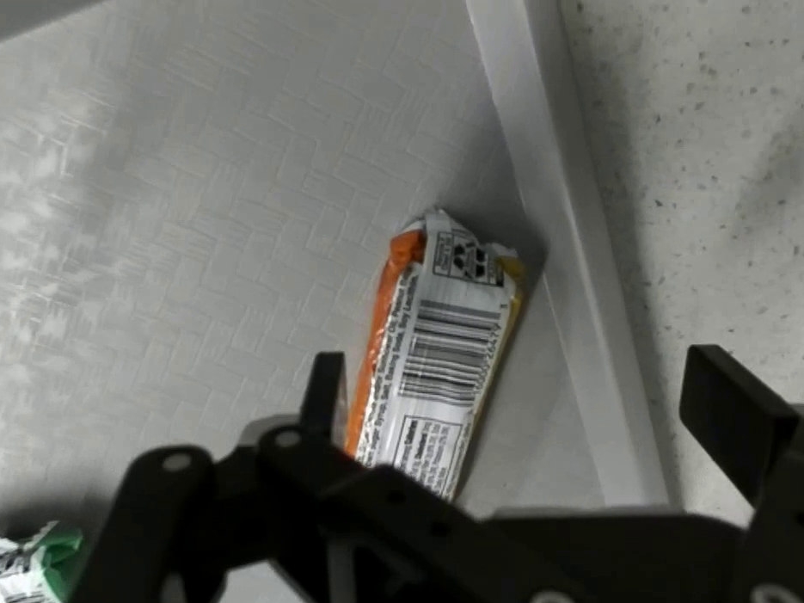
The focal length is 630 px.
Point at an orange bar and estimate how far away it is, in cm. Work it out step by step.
Pixel: (444, 345)
Endpoints: (370, 328), (496, 373)
Size in pixels = √((496 − 370)² + (373 − 328)²) = 134 px
Physical size ≈ 4.1 cm
Distance = focal length × physical size ÷ size in pixels = 630 × 4.1 ÷ 134 = 19.3 cm
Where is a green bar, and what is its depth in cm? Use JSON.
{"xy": [13, 576], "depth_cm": 20.9}
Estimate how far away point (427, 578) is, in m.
0.078
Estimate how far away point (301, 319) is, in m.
0.211
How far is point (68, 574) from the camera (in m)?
0.214
